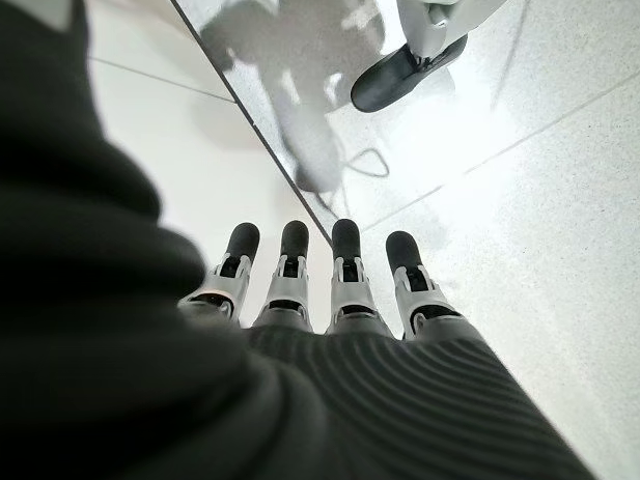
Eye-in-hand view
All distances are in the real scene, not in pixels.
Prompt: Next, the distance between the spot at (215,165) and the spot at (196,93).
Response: Roughly 0.127 m.

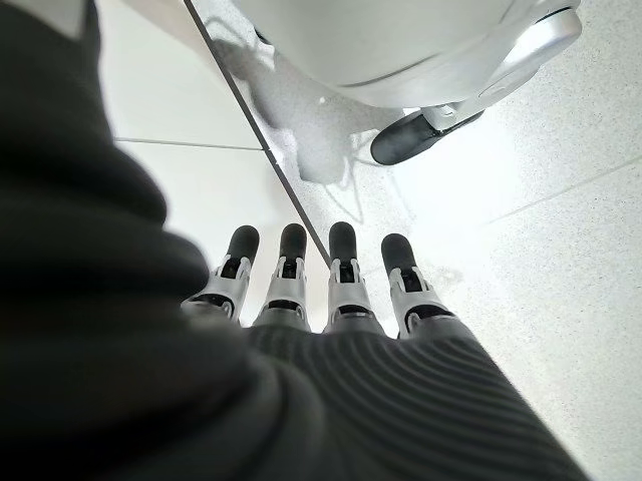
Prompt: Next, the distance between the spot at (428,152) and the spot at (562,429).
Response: Roughly 0.551 m.

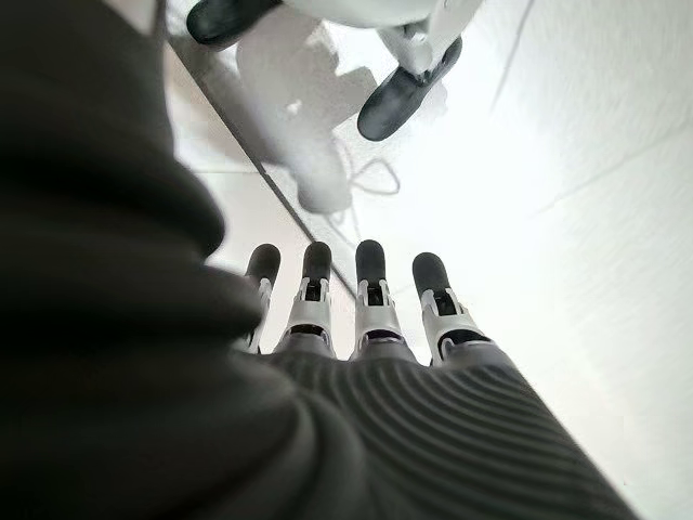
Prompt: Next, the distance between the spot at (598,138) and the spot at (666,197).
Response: Roughly 0.125 m.

